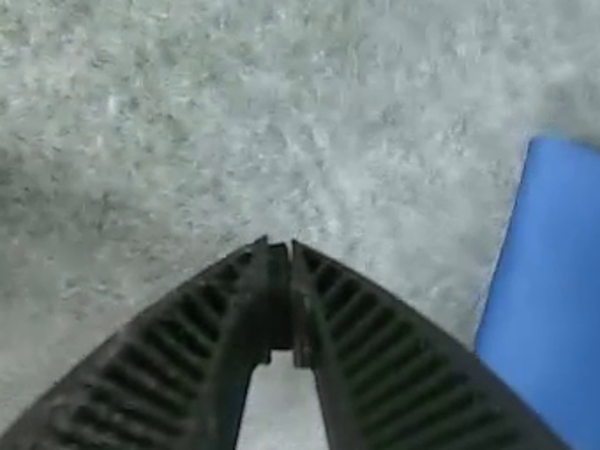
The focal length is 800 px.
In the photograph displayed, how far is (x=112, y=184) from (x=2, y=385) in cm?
7.8

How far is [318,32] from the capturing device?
231 mm

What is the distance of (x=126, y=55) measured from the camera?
23.9 cm

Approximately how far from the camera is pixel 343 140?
9.44 inches

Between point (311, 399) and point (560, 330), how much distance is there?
82 mm

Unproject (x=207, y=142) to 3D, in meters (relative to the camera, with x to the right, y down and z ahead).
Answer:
(-0.028, -0.025, 0.244)

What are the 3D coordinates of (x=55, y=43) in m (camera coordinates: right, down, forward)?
(-0.073, -0.055, 0.240)

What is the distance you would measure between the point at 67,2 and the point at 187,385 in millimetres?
169

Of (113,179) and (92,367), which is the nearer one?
(92,367)

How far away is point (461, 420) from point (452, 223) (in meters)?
0.15

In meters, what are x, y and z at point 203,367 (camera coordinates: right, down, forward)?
(-0.012, 0.018, 0.105)

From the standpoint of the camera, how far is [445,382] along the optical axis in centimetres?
10.1

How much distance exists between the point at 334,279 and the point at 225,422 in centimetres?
2.9

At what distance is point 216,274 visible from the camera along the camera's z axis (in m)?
0.13

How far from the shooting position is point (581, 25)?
0.737ft

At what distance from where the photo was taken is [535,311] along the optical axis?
0.23 m

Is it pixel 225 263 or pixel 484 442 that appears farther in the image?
pixel 225 263

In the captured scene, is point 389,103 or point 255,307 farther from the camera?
point 389,103

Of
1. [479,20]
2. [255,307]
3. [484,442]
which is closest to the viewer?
[484,442]

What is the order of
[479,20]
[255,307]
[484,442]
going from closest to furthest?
1. [484,442]
2. [255,307]
3. [479,20]

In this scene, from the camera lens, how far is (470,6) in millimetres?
225

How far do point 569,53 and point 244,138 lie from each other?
99 mm

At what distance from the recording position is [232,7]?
0.23 meters
